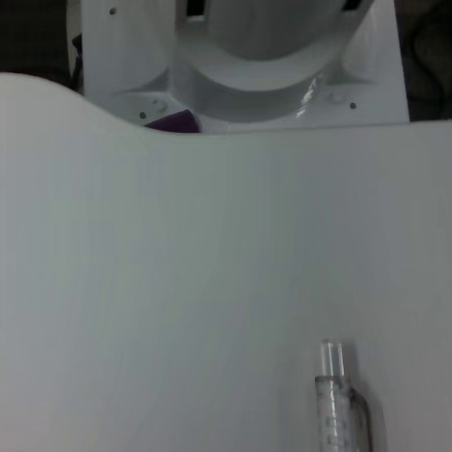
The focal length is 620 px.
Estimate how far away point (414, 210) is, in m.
0.213
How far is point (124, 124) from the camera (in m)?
0.214
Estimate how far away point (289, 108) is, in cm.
73.5
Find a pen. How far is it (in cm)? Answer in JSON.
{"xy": [344, 433], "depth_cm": 19.7}
